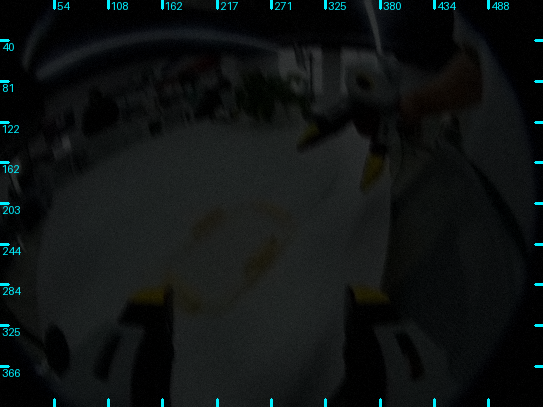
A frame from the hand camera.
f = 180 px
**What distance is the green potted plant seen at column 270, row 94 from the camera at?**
67.6 centimeters

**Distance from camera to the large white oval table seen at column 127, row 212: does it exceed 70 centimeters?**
no

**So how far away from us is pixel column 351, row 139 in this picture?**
66.7 centimeters

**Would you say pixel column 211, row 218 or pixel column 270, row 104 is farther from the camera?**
pixel column 270, row 104

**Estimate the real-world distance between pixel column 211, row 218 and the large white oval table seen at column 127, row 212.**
22.4 centimeters

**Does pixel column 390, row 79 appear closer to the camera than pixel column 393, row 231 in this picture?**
yes

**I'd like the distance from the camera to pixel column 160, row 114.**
225.7 centimeters

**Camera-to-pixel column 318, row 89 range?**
427.2 centimeters

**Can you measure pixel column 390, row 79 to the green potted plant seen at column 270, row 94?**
62.7 centimeters

